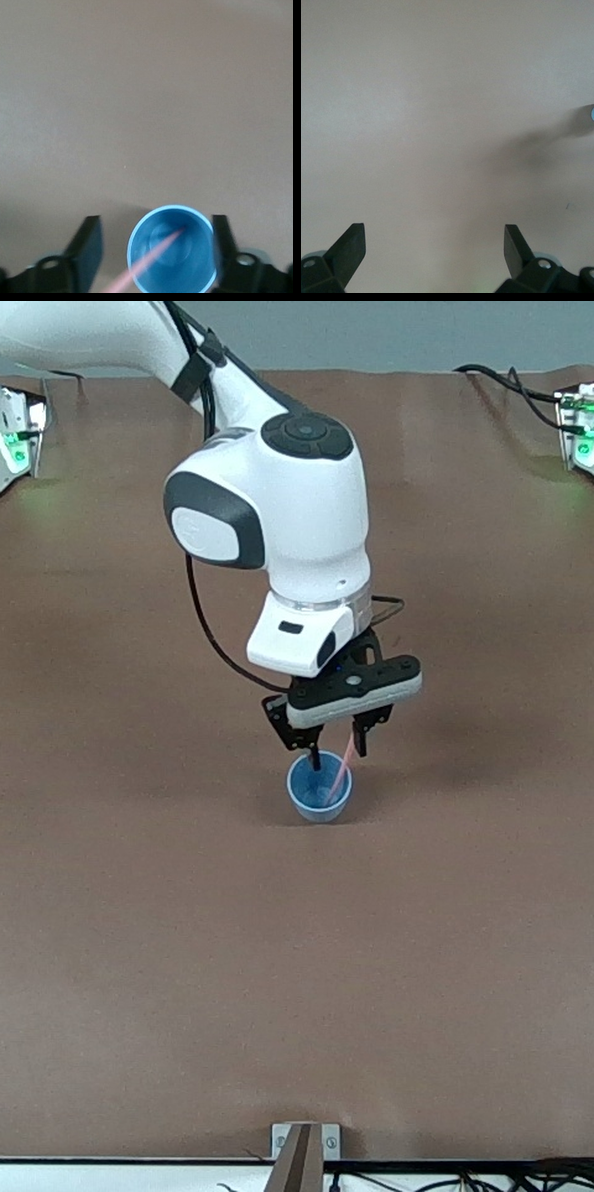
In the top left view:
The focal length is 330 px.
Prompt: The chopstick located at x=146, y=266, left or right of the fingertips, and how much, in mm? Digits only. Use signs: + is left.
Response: 18

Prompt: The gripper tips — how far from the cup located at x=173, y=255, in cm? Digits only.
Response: 23

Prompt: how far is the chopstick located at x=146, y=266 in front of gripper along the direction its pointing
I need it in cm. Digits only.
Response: 14

